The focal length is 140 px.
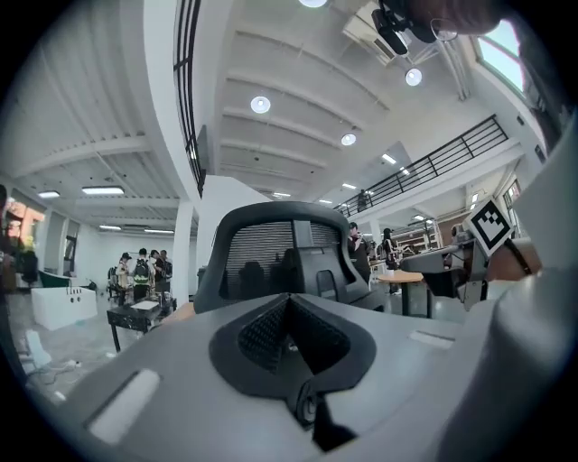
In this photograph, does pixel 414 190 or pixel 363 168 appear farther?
pixel 363 168

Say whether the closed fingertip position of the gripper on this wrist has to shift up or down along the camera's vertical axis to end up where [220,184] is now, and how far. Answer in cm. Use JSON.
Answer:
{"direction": "up", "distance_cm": 131.4}

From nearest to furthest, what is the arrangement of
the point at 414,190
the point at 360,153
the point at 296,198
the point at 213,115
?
the point at 213,115 < the point at 414,190 < the point at 360,153 < the point at 296,198

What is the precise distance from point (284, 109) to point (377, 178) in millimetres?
6321

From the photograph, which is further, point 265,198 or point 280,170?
point 280,170

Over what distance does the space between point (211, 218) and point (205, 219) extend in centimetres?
16.6

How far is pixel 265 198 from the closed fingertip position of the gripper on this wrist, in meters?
4.19

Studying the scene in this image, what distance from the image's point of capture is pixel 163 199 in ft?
8.02

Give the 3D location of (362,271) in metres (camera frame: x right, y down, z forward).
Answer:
(1.270, 0.750, 2.126)

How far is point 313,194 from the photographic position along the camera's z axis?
884.4 centimetres

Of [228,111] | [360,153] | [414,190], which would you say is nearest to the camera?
[414,190]

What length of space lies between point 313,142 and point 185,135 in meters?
5.47

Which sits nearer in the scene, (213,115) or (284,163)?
(213,115)

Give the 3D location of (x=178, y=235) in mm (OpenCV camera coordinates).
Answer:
(-2037, 151, 2109)

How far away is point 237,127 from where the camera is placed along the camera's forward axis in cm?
454.6

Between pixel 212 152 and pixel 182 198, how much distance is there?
2841 millimetres

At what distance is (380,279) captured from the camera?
158.6cm

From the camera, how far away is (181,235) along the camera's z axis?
2.15 m

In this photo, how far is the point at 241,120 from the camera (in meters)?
4.26

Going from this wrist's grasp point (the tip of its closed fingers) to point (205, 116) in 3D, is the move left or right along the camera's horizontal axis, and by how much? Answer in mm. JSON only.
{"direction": "left", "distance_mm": 2246}

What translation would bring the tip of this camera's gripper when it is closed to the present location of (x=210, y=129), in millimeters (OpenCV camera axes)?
(-2285, -2934, 3035)

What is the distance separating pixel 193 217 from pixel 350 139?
544.9cm

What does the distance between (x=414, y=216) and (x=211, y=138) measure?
8743mm

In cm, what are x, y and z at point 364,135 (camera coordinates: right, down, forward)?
(337.7, -413.2, 495.8)

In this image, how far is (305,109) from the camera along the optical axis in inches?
161.61

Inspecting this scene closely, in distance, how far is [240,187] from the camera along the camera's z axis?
3.87 meters

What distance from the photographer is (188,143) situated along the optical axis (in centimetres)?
198.8
